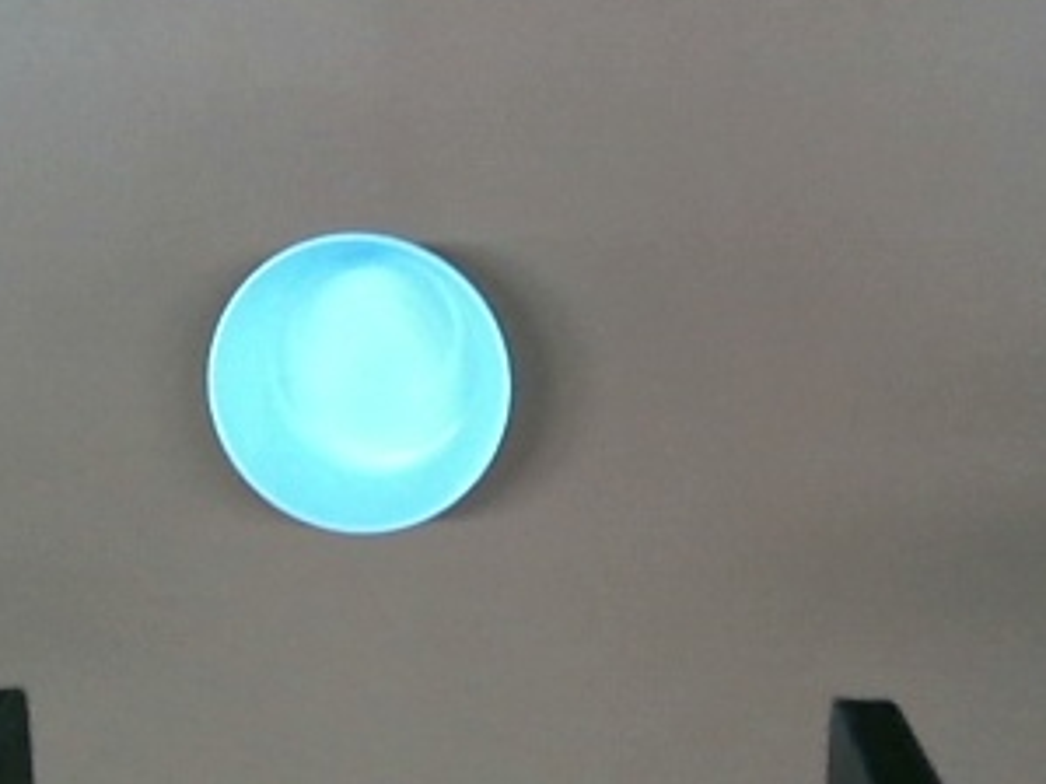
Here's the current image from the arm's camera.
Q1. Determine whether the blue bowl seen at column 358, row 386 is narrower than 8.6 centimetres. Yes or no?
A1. No.

